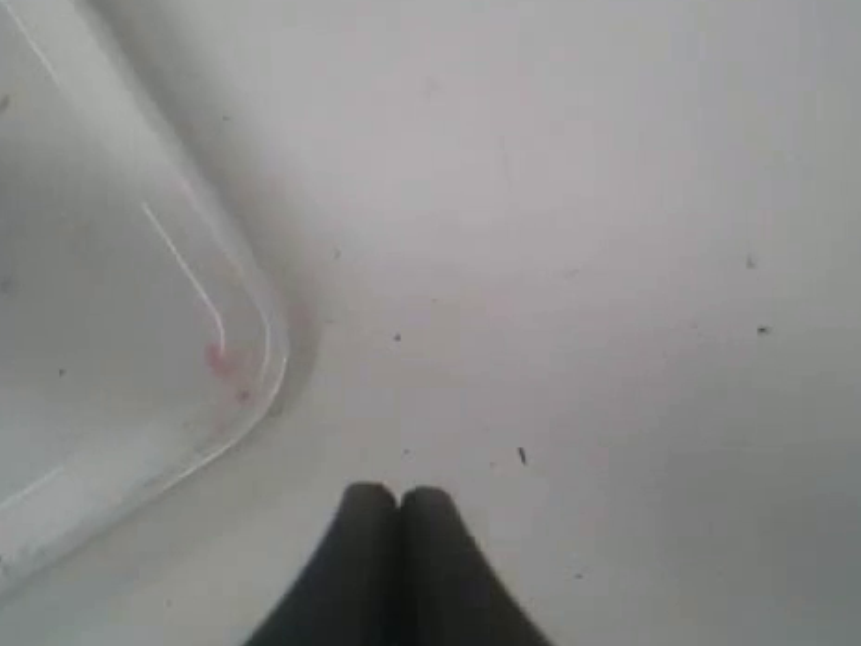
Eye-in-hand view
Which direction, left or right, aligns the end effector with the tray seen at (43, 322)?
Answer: Left.
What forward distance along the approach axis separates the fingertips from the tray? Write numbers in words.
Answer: Five inches.
